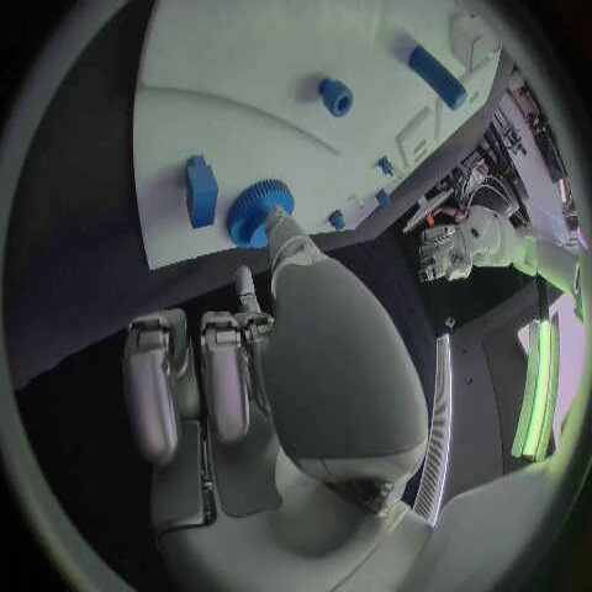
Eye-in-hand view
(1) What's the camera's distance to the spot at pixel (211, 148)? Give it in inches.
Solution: Approx. 2.7 inches
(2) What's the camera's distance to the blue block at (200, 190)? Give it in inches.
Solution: Approx. 2.5 inches
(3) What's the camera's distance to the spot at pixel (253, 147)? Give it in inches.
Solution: Approx. 3.3 inches
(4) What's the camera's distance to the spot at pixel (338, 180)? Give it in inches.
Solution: Approx. 6.5 inches
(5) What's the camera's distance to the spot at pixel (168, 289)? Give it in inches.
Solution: Approx. 6.2 inches
